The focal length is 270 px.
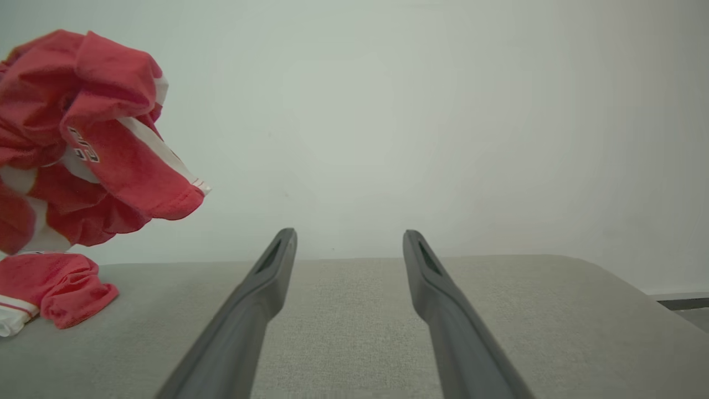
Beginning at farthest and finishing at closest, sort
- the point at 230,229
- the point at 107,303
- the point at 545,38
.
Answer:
the point at 230,229
the point at 545,38
the point at 107,303

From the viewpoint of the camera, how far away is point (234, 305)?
0.244 feet

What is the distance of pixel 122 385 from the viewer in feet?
0.798

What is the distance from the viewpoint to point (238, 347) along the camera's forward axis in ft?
0.225

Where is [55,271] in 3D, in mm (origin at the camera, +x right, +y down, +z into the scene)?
(-441, 108, 384)

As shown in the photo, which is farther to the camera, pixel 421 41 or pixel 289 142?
pixel 289 142

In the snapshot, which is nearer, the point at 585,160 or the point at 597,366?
the point at 597,366

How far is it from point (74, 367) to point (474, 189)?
73.7 centimetres

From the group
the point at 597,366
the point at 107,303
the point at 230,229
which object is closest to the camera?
the point at 597,366

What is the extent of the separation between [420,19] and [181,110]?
1.979 feet

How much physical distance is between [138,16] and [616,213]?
1.253 metres

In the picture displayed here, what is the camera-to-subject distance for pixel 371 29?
0.588 meters

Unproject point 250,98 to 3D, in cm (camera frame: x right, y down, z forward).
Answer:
(-24.4, -24.0, 65.1)

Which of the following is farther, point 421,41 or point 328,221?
point 328,221

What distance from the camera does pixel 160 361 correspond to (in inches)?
10.56

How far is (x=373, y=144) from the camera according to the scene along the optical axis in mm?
657

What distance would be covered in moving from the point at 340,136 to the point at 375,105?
108 mm

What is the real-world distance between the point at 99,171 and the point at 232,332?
18.7 cm

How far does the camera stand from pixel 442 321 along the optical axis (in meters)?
0.068

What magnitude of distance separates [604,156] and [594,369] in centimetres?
58.9

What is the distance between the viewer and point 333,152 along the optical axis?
2.200 feet

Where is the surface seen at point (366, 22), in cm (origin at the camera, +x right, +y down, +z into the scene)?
(3.0, -38.2, 58.6)

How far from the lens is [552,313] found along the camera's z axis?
0.305 metres
